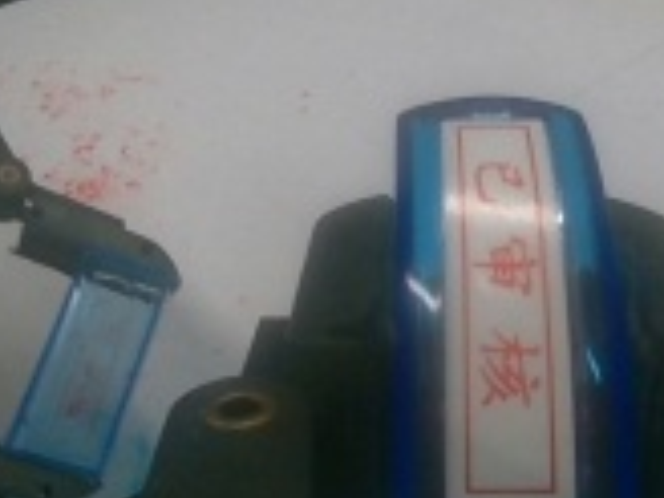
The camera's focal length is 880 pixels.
depth order the spot at pixel (402, 346) vs the spot at pixel (601, 143) - farther:
the spot at pixel (601, 143)
sensor-to-spot at pixel (495, 22) distance:
40.0 centimeters
3D distance between the spot at pixel (601, 143) and the spot at pixel (22, 269):
21.1 centimeters
range offset the spot at pixel (22, 269) behind the spot at pixel (382, 293):
22.5 centimeters
the spot at pixel (249, 216) observed depth:
31.6 centimeters
line length the spot at pixel (402, 346) to the spot at pixel (382, 293):
0.5 centimeters
range to the spot at pixel (475, 309):
8.4 centimeters
